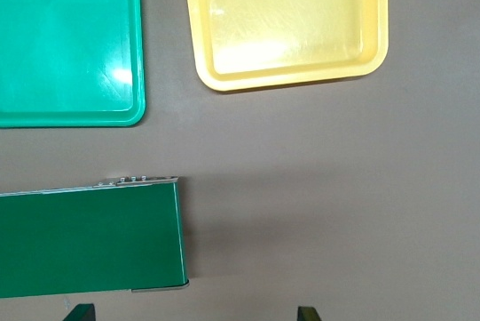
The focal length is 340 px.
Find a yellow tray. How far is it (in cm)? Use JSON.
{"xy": [268, 30], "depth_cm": 48.5}
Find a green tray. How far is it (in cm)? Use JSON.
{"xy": [49, 44], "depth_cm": 48.8}
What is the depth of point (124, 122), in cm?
48.6
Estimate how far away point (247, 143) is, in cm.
51.8
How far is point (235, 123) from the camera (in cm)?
51.2
